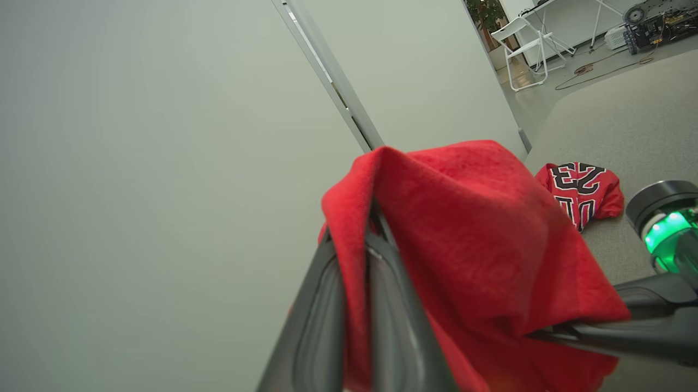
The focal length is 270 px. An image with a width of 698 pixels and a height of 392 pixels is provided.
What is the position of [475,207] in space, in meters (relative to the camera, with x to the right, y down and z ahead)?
(0.045, 0.008, 0.095)

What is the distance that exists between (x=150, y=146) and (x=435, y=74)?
952 millimetres

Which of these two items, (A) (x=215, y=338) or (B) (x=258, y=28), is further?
(B) (x=258, y=28)

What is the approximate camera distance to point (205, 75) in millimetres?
516

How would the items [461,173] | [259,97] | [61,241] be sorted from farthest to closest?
1. [259,97]
2. [61,241]
3. [461,173]

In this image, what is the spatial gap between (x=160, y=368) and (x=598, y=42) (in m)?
4.608

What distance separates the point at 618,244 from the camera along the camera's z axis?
15.58 inches

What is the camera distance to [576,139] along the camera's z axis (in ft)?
2.368

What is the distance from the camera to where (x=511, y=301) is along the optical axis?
0.102 m

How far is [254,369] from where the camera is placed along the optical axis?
0.497 meters

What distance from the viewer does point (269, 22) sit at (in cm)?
62.2

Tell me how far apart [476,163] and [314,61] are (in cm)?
67.0

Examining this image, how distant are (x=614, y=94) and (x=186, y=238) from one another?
4.162 ft

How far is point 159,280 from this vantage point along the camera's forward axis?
0.428m

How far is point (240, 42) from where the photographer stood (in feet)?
1.872

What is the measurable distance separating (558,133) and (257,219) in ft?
3.023

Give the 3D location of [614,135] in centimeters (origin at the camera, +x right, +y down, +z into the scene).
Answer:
(65.3, -12.3, 63.1)

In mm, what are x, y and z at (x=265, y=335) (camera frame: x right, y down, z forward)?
(-171, 303, 520)

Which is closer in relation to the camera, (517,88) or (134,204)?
(134,204)

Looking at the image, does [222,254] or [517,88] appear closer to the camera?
[222,254]

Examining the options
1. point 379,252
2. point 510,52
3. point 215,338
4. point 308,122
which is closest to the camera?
point 379,252

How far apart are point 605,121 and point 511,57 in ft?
11.427

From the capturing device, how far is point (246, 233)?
527 mm
